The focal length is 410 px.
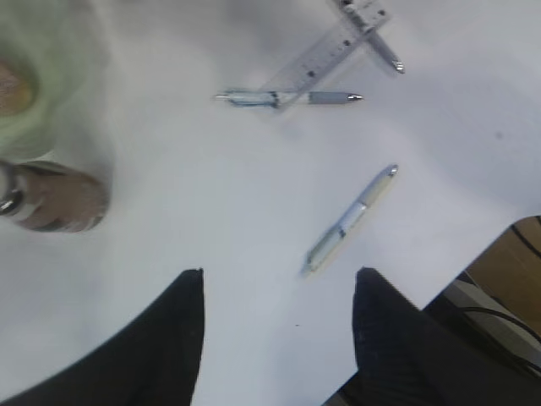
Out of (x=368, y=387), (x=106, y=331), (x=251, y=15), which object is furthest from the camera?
(x=251, y=15)

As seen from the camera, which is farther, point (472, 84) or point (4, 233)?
point (472, 84)

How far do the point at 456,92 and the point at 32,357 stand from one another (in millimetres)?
483

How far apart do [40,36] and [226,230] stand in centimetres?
25.7

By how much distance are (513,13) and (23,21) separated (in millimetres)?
491

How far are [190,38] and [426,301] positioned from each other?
1.148ft

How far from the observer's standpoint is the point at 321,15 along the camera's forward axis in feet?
1.41

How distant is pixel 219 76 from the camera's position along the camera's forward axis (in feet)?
1.38

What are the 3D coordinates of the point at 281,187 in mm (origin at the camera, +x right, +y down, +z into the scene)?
(10, -2, 412)

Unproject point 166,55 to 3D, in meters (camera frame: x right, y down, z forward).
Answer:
(-0.106, -0.135, 0.419)

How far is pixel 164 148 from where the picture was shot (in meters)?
0.41

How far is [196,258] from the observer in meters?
0.40

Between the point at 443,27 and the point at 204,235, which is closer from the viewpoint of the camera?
the point at 204,235

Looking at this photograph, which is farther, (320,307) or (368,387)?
(320,307)

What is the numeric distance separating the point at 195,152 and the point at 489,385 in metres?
0.37

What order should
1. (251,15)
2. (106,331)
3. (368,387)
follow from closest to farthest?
(368,387), (106,331), (251,15)

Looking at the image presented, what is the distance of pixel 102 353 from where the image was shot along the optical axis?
0.08 meters

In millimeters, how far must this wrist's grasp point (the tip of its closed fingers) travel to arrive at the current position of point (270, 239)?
287

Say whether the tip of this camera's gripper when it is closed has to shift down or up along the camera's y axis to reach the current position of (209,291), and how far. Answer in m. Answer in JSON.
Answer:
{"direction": "down", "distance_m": 0.066}

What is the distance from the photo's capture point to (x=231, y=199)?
0.41 m

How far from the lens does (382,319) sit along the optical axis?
0.309 feet

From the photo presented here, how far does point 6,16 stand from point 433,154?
0.44 meters

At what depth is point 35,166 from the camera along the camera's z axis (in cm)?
30.1

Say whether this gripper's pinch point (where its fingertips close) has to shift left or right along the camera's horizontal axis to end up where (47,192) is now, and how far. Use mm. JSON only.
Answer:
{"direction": "left", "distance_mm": 161}

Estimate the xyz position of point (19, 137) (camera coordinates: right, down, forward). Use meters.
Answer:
(-0.242, -0.050, 0.402)

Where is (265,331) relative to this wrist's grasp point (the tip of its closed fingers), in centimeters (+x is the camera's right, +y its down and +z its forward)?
(-0.8, 10.4, 27.8)

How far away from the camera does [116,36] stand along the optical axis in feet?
1.37
